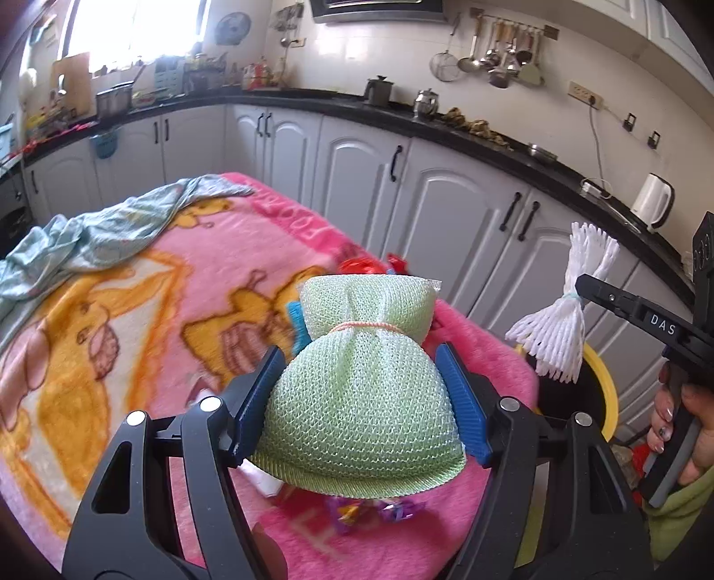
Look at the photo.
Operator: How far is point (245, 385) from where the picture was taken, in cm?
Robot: 8 centimetres
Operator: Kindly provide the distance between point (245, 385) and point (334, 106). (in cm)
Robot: 105 centimetres
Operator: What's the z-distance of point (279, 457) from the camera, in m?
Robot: 0.07 metres
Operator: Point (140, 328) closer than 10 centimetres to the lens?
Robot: nope
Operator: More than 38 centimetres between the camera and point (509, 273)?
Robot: yep
